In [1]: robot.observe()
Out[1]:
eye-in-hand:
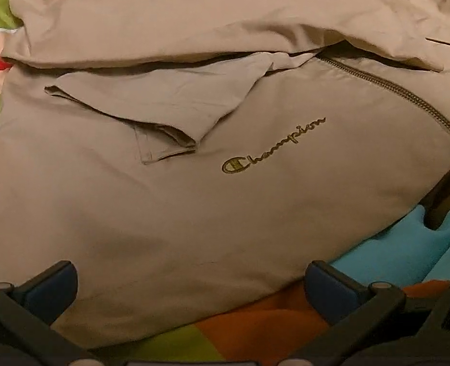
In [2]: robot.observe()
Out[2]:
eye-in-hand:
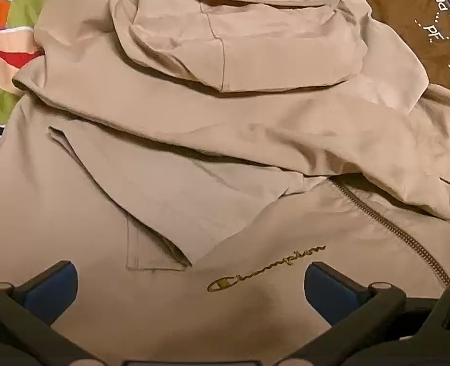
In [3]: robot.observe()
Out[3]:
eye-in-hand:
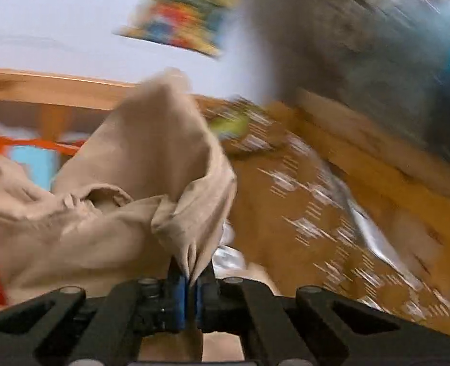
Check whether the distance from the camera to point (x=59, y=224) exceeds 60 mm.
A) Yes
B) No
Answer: A
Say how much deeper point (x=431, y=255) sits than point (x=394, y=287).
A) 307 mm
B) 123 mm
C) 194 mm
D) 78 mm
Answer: D
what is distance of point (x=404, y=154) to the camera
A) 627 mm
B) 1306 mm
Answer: A
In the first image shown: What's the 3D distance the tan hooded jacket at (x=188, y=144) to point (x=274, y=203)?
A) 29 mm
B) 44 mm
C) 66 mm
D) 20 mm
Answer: C
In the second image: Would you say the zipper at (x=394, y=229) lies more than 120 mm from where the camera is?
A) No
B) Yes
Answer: B
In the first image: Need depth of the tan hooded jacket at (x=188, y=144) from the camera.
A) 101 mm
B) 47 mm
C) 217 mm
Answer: C
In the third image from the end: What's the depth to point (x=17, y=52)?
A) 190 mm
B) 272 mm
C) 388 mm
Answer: B
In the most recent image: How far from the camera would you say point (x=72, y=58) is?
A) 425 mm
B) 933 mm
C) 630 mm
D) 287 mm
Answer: C
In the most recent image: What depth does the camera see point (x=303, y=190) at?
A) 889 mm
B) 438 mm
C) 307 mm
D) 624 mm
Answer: D
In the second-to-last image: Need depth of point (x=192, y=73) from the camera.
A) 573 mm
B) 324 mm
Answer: B
